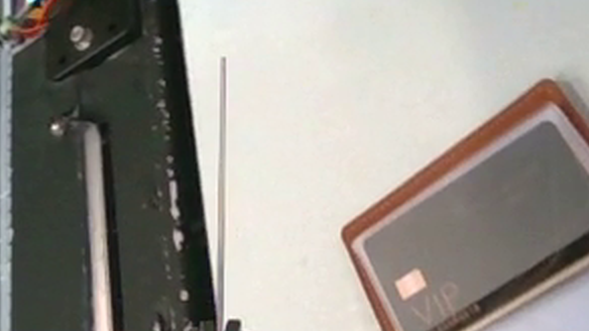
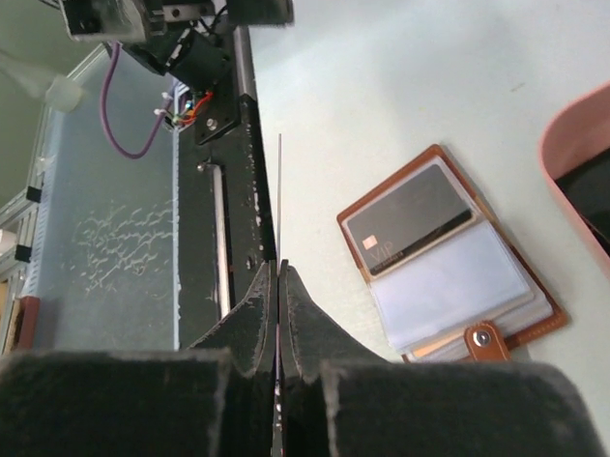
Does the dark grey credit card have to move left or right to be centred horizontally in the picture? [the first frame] Left.
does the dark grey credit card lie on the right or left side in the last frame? Right.
